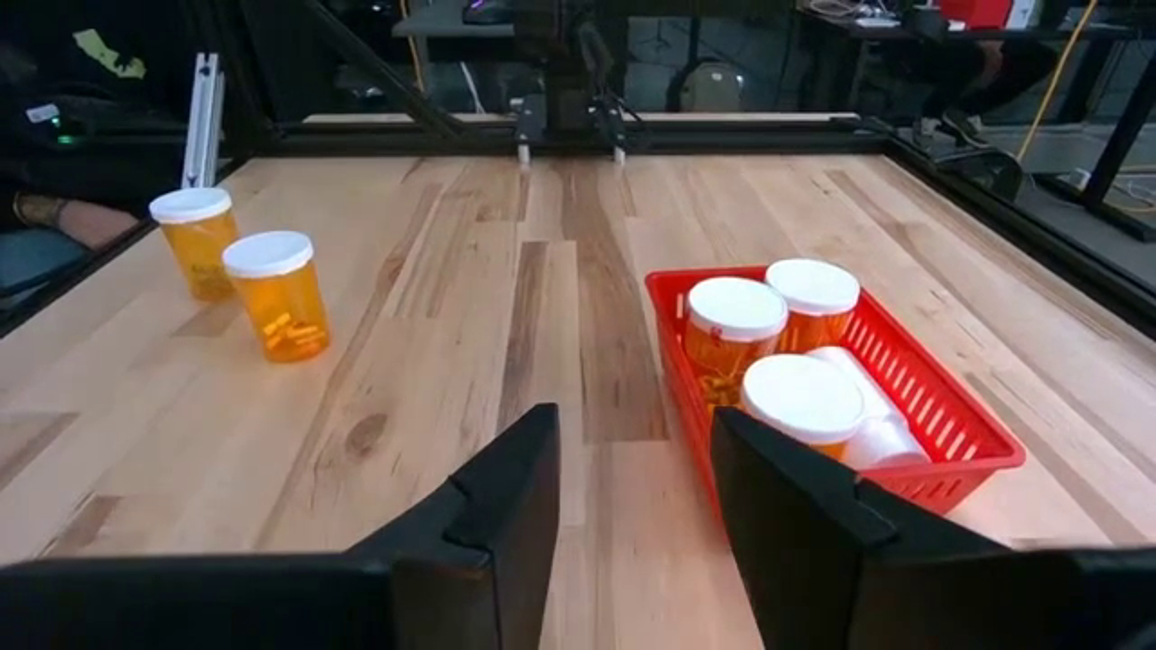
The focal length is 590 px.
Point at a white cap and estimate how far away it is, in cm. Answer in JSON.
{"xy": [736, 306], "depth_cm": 27.1}
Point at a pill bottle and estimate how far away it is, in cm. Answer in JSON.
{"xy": [271, 268], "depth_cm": 31.1}
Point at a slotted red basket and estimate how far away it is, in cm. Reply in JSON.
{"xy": [969, 443], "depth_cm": 22.8}
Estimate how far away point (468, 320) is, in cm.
38.4
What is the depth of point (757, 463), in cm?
8.3
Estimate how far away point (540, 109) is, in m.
0.70
